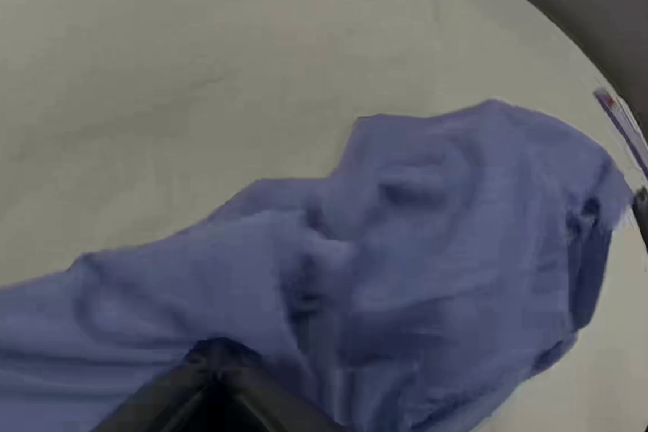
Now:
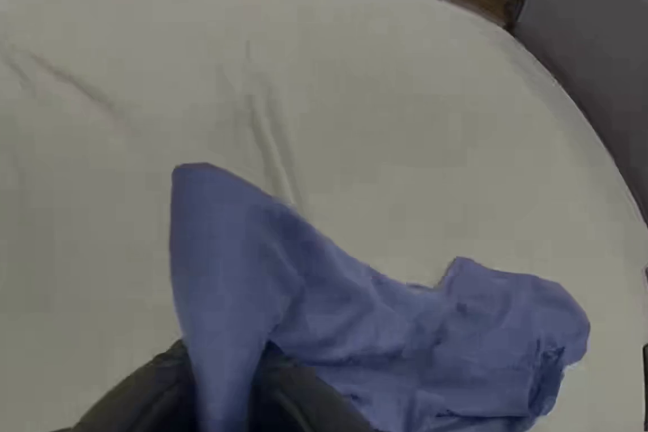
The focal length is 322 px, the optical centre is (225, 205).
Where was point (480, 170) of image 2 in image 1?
[216, 21]
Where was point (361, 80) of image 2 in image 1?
out of view
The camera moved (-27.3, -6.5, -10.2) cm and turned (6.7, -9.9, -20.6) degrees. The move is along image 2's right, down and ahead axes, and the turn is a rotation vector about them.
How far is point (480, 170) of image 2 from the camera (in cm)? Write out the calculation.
In image 1: (216, 21)
Lens distortion: too large to triangulate
Depth by eye: about 36.0 cm
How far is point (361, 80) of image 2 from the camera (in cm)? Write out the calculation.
In image 1: out of view, so can't triangulate
Depth by eye: about 45.6 cm
